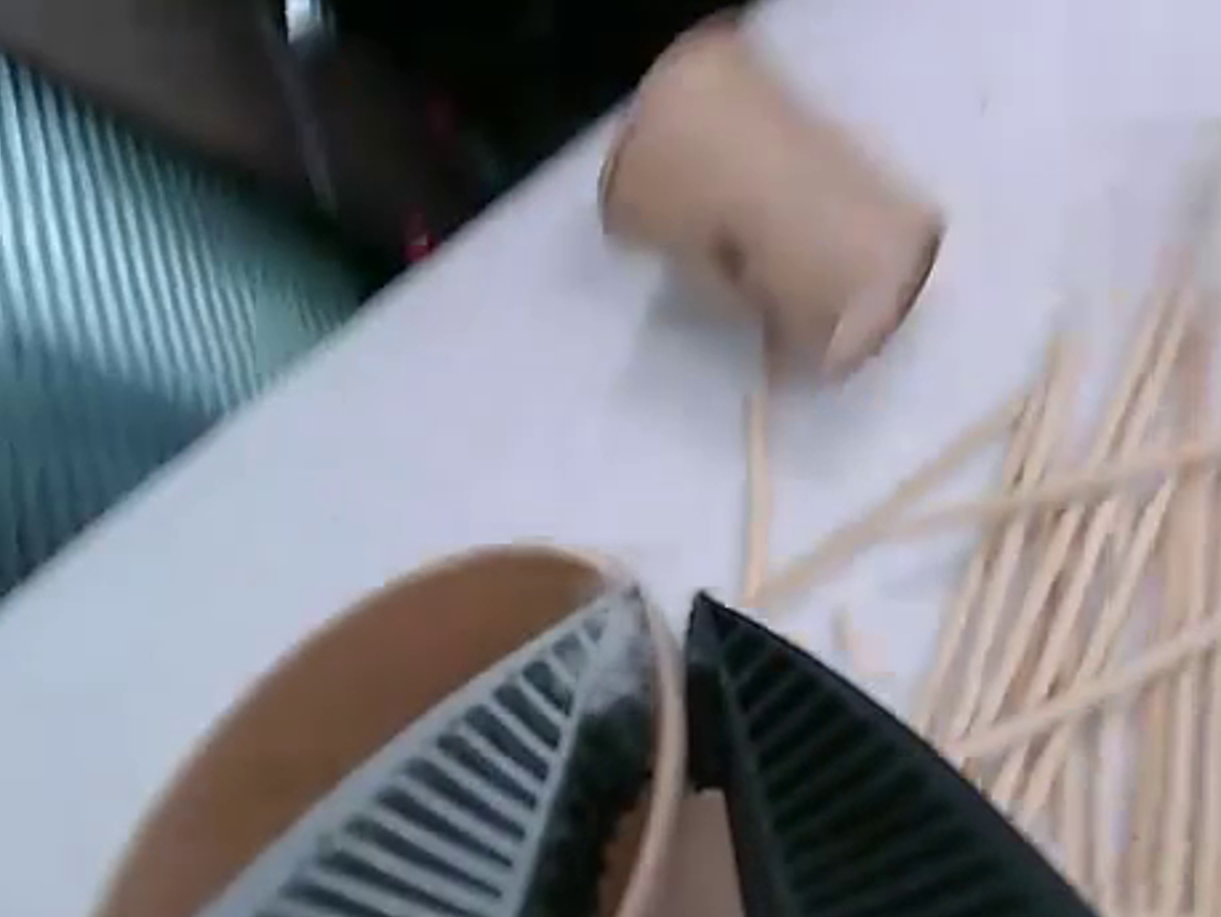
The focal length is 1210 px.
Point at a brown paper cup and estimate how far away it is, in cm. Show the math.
Position in the image: (729, 177)
Endpoints: (638, 96), (892, 332)
Apparent size = √((892 − 638)² + (332 − 96)²) = 347 px
Actual size ≈ 9.3 cm
Depth = focal length × actual size ÷ apparent size = 1210 × 9.3 ÷ 347 = 32.4 cm
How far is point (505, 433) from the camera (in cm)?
38.4
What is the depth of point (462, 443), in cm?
38.9
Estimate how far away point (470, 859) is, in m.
0.097
